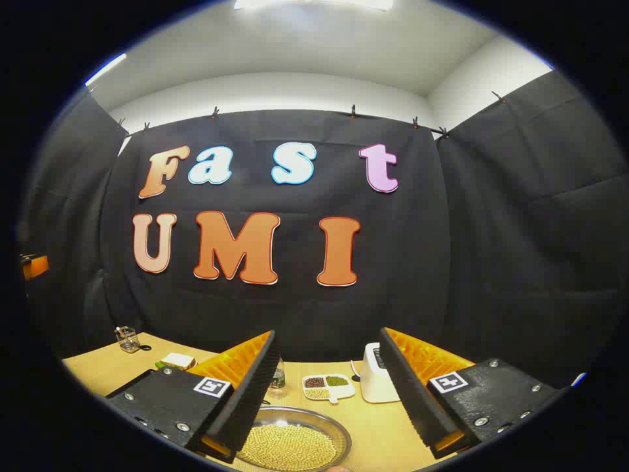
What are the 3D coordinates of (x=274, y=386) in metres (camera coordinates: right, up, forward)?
(-0.113, -0.443, 0.406)

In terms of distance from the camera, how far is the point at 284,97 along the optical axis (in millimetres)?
1270

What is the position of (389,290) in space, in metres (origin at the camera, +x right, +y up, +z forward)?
(0.312, -0.259, 0.809)

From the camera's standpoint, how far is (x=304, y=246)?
0.816 m

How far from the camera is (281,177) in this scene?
33.34 inches

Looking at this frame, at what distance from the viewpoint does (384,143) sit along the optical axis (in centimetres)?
93.8

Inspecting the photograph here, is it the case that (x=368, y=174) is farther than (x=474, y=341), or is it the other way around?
(x=368, y=174)

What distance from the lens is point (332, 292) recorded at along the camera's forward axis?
79.4 centimetres

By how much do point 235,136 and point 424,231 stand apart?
104.3 centimetres

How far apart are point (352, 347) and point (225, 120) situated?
4.650 ft

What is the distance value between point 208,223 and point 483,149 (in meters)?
1.316

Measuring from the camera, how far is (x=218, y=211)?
809 millimetres

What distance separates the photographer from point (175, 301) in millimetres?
722

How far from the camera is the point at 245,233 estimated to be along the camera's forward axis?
0.795 meters

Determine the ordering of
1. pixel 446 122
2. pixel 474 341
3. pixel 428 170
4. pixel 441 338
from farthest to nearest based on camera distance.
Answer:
pixel 446 122
pixel 428 170
pixel 441 338
pixel 474 341

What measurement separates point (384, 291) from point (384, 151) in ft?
2.481

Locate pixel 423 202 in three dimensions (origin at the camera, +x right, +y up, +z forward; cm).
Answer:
(51.1, 18.1, 88.3)

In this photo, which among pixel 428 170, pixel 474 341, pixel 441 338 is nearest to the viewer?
pixel 474 341

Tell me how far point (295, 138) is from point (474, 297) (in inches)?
44.52

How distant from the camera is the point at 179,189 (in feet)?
2.680

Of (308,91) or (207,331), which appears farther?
(308,91)

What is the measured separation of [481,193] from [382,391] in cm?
93.9

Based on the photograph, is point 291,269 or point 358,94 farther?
point 358,94
